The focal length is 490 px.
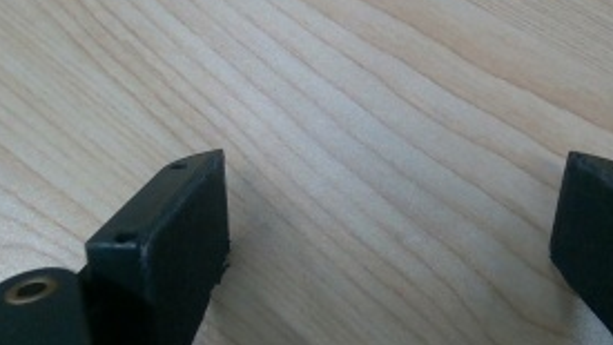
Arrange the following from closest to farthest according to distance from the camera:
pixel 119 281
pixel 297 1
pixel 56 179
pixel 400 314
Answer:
pixel 119 281 < pixel 400 314 < pixel 56 179 < pixel 297 1

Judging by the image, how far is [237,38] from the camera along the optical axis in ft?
0.449

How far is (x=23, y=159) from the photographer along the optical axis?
0.123 metres

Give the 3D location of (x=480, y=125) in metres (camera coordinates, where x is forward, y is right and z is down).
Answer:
(0.118, 0.044, -0.012)

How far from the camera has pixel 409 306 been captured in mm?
99

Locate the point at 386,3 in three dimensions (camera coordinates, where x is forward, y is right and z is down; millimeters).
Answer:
(139, 24, -50)

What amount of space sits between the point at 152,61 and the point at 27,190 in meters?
0.045

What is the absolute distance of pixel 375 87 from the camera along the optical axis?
12.5 cm

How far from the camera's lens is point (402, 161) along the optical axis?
11.5 centimetres

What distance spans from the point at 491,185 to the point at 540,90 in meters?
0.032

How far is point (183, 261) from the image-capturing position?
7.5 cm

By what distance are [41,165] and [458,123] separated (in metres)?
0.102

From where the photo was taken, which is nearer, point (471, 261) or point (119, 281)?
point (119, 281)

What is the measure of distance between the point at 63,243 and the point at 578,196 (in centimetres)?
10.6

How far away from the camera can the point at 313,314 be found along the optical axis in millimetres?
100

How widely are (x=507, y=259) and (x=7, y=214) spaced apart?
0.113 metres

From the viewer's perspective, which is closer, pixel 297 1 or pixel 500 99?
pixel 500 99

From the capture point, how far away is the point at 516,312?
9.7 cm

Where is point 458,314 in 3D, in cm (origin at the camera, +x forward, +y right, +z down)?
(9.8, 3.1, 2.9)

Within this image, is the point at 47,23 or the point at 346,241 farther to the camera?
the point at 47,23

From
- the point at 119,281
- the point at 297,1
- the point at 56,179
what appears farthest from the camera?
the point at 297,1

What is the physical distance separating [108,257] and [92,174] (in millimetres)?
61

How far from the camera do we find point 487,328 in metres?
0.096
